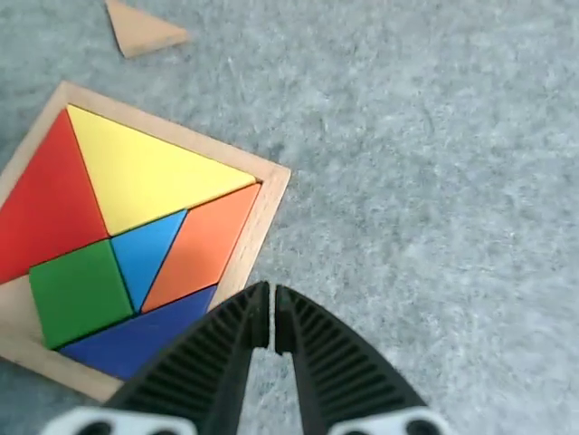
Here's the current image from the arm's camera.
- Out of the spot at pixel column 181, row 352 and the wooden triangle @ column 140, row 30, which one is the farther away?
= wooden triangle @ column 140, row 30
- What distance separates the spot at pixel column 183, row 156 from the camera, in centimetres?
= 19.0
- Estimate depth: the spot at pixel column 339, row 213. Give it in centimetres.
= 19.5
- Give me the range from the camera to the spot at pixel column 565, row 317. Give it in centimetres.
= 18.7
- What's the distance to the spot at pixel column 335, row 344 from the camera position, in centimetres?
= 9.7
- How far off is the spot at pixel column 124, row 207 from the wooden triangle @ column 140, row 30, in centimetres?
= 9.6
